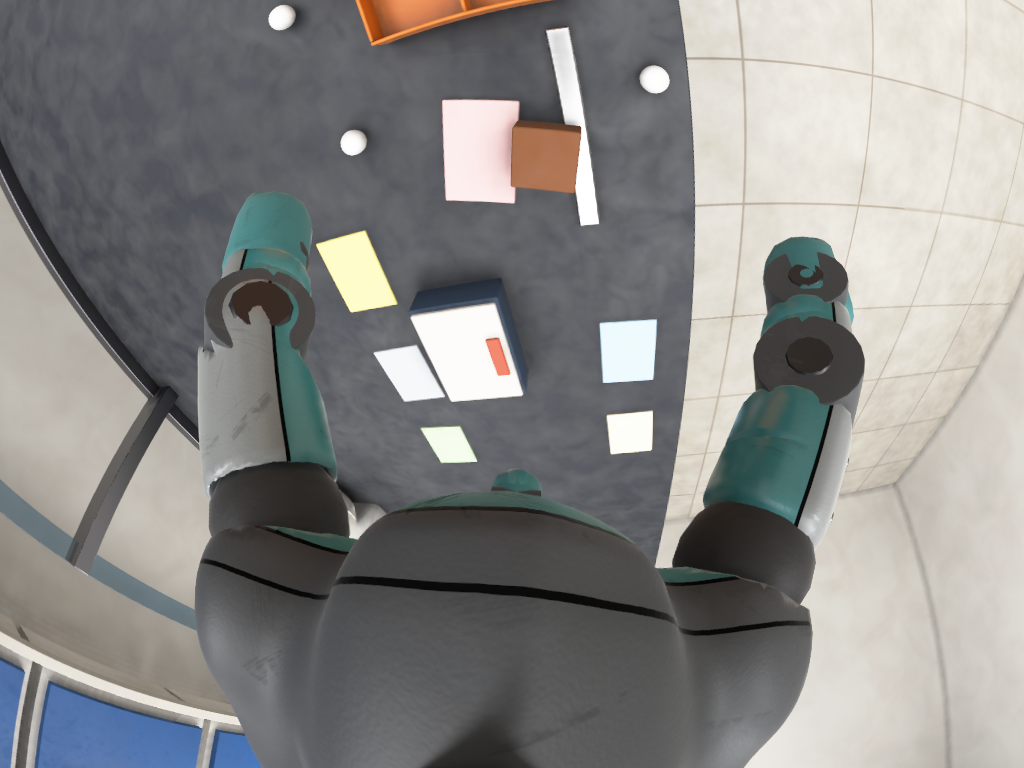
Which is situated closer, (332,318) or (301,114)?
(301,114)

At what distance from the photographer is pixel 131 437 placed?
51.3 cm

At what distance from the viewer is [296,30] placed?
0.222m

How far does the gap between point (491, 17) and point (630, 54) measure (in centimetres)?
10.4

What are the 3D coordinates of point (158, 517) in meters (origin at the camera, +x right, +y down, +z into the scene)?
(-1.801, 0.680, 1.542)

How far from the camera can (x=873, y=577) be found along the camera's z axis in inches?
72.64

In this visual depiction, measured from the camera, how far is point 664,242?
349mm

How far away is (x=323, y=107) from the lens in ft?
0.904

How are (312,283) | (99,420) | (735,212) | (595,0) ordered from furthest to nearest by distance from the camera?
(99,420) > (735,212) > (312,283) > (595,0)

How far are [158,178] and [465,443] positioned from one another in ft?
1.761

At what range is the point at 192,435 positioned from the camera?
66.6 centimetres

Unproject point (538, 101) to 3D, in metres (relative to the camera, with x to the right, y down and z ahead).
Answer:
(0.020, -0.214, 0.270)

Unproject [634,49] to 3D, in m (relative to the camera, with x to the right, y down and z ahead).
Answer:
(0.089, -0.243, 0.230)

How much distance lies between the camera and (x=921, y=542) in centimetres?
177.4

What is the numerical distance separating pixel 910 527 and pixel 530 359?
3355 millimetres

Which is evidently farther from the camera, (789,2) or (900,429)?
(900,429)

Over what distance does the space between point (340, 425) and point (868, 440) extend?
8.808ft

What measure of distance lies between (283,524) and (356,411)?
0.559 meters

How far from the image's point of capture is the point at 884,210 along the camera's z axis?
0.954 metres

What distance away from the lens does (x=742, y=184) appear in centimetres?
103.0

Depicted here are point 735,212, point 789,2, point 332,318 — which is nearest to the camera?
point 332,318

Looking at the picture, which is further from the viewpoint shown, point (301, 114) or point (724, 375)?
point (724, 375)

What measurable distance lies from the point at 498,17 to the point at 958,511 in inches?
124.36
